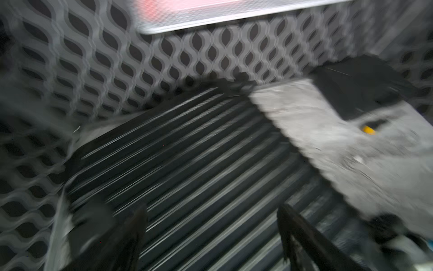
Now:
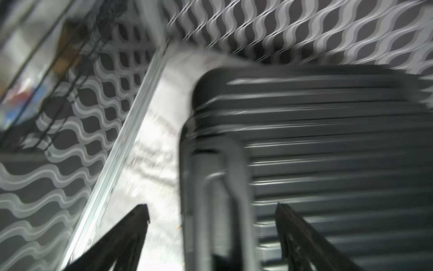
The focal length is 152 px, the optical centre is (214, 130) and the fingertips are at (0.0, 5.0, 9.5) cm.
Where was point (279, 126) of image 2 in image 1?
[131, 170]
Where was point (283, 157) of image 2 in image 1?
[140, 192]
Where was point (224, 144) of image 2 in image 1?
[88, 212]
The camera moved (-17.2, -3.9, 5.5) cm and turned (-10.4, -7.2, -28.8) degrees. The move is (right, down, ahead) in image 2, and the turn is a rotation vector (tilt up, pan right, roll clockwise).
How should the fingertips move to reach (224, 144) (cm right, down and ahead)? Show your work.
Same point in image 1: (88, 212)
Lens distortion: small
Corrected for the turn = (88, 212) rotated by (10.4, 7.2, 28.8) degrees = (107, 119)
Shift in x = 107 - 224 = -117 px
Pixels from centre = 107 - 214 = -107 px
Depth = (focal length * move right - pixels from centre * move ahead) / shift = (152 * (-17.2) - (-107) * 5.5) / (-117) = (-2614.4 - (-588.5)) / (-117) = -2025.9 / (-117) = 17.3 cm
Right of the camera = (x - centre x) * depth / focal length = (224 - 214) * 17.3 / 152 = 1.1 cm
Down from the camera = (y - centre y) * depth / focal length = (144 - 130) * 17.3 / 152 = 1.6 cm
Offset = (right, down, depth) - fingertips = (1.1, 1.6, 17.3) - (0.0, 5.0, 9.5) = (1.1, -3.4, 7.8) cm
If I closed now, would that point be between the fingertips? no
